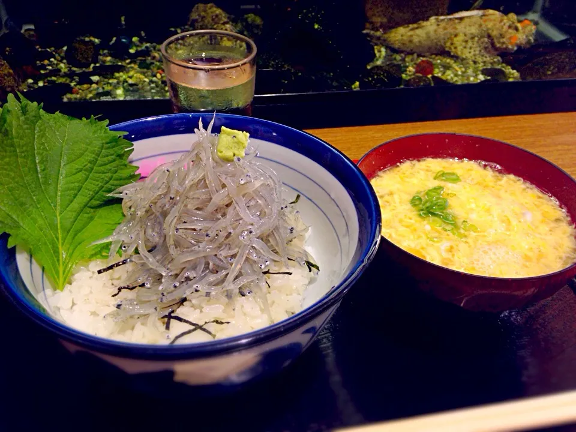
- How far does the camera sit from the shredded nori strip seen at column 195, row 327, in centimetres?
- 23.1 cm or so.
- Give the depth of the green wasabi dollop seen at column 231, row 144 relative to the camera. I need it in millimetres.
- Approximately 258 mm.
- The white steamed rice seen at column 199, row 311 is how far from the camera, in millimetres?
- About 238 mm from the camera.
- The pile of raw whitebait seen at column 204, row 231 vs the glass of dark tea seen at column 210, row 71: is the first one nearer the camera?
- Yes.
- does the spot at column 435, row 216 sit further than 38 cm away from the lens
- No.
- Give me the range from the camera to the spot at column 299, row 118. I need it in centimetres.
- I'd say 44.2 cm.
